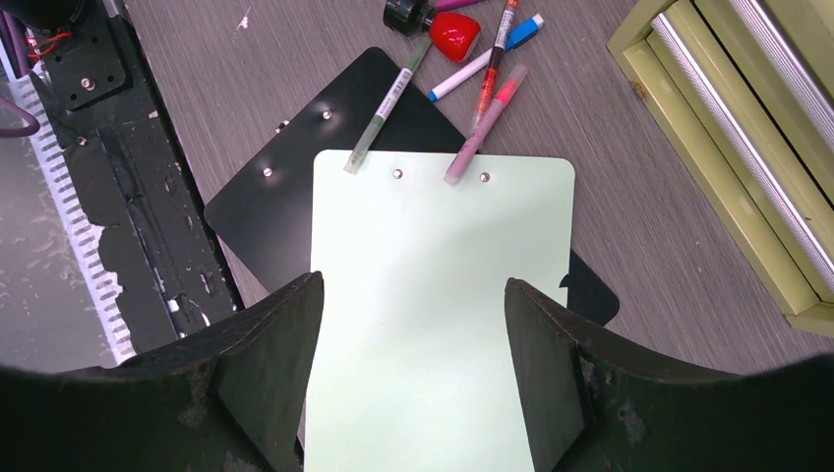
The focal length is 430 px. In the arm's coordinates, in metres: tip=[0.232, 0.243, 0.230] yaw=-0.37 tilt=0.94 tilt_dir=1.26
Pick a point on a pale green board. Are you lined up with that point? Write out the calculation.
Pale green board: pixel (424, 243)
Spot straight below the gripper: (435, 272)
Gap right in the image ≈ -0.009 m
Gap up in the image ≈ 0.024 m
Image right, in the arm's axes = (cos(yaw), sin(yaw)) = (cos(-0.37), sin(-0.37)) = (0.932, -0.362)
Image up, in the arm's axes = (-sin(yaw), cos(yaw)) = (0.362, 0.932)
Move = gap right * image right + gap up * image up = -0.009 * (0.932, -0.362) + 0.024 * (0.362, 0.932) = (0.000, 0.026) m
New position = tip + move = (0.232, 0.243) + (0.000, 0.026) = (0.232, 0.269) m
Distance to move = sqrt(0.000^2 + 0.026^2) = 0.026 m
Lined up (within 0.02 m)? 0.026 >= 0.02, so no
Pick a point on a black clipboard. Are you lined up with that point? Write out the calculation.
Black clipboard: pixel (259, 211)
Spot straight below the gripper: (435, 272)
Gap right in the image ≈ -0.156 m
Gap up in the image ≈ 0.052 m
Image right, in the arm's axes = (cos(yaw), sin(yaw)) = (cos(-0.37), sin(-0.37)) = (0.932, -0.362)
Image up, in the arm's axes = (-sin(yaw), cos(yaw)) = (0.362, 0.932)
Move = gap right * image right + gap up * image up = -0.156 * (0.932, -0.362) + 0.052 * (0.362, 0.932) = (-0.127, 0.105) m
New position = tip + move = (0.232, 0.243) + (-0.127, 0.105) = (0.105, 0.348) m
Distance to move = sqrt((-0.127)^2 + 0.105^2) = 0.165 m
Lined up (within 0.02 m)? 0.165 >= 0.02, so no
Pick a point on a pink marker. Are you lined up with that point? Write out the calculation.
Pink marker: pixel (505, 93)
Spot straight below the gripper: (435, 272)
Gap right in the image ≈ 0.057 m
Gap up in the image ≈ 0.148 m
Image right, in the arm's axes = (cos(yaw), sin(yaw)) = (cos(-0.37), sin(-0.37)) = (0.932, -0.362)
Image up, in the arm's axes = (-sin(yaw), cos(yaw)) = (0.362, 0.932)
Move = gap right * image right + gap up * image up = 0.057 * (0.932, -0.362) + 0.148 * (0.362, 0.932) = (0.107, 0.117) m
New position = tip + move = (0.232, 0.243) + (0.107, 0.117) = (0.339, 0.360) m
Distance to move = sqrt(0.107^2 + 0.117^2) = 0.159 m
Lined up (within 0.02 m)? 0.159 >= 0.02, so no
